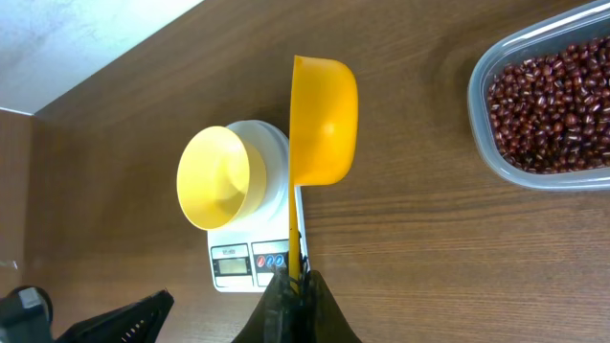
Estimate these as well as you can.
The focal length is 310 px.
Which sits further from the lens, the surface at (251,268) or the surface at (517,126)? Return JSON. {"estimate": "surface at (251,268)"}
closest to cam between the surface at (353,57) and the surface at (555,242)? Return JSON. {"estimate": "surface at (555,242)"}
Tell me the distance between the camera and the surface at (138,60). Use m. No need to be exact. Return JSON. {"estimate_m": 0.63}
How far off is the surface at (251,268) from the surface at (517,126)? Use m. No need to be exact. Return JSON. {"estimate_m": 0.32}
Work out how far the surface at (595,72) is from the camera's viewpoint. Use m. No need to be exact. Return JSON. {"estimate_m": 0.22}
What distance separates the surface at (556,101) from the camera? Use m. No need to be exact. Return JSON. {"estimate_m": 0.23}
